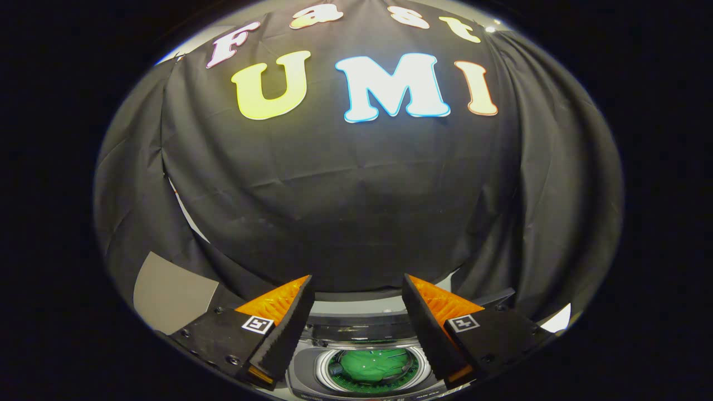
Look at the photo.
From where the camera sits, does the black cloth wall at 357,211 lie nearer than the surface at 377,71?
No.

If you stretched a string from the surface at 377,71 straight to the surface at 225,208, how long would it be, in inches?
About 34.5 inches apart.

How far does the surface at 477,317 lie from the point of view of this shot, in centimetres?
It's about 5.9 centimetres away.

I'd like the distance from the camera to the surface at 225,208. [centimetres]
It's about 63.7 centimetres away.

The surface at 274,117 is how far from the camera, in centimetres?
Around 50.3 centimetres.

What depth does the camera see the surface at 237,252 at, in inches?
29.0 inches or so.

